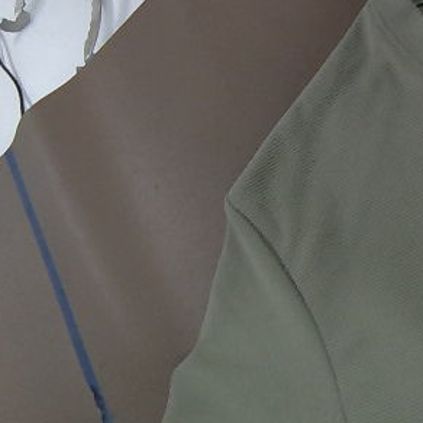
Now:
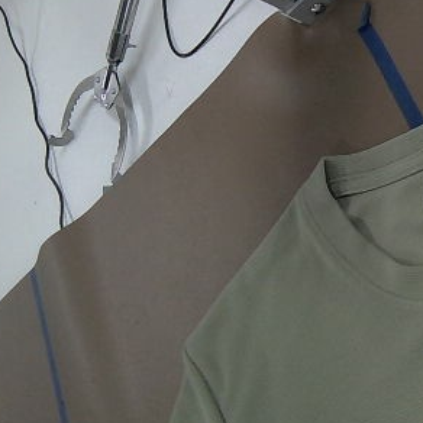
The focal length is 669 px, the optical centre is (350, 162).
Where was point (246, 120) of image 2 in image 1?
out of view
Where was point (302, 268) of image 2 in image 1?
[374, 92]
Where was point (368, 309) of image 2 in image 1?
out of view
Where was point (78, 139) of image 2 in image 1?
[36, 23]
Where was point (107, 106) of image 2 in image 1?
out of view
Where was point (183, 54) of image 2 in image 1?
out of view
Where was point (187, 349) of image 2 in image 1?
[229, 204]
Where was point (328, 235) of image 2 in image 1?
[408, 48]
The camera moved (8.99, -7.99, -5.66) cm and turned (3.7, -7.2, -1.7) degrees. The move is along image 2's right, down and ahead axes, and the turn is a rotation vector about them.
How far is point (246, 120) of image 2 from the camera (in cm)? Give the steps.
Match in image 1: out of view, so can't triangulate
Depth by eye: about 46.7 cm
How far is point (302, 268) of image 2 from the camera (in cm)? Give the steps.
Match in image 1: (374, 92)
Lens distortion: small
Corrected for the turn = (374, 92) rotated by (-3.7, 7.2, 1.7) degrees = (460, 137)
Disparity in x = 460 - 302 = 158 px
Pixels from centre = 460 - 350 = 110 px
Depth = (focal length * move right - pixels from centre * move ahead) / disparity = (669 * 8.99 - 110 * (-5.66)) / 158 = (6014.31 - (-622.6)) / 158 = 6636.91 / 158 = 42.0 cm
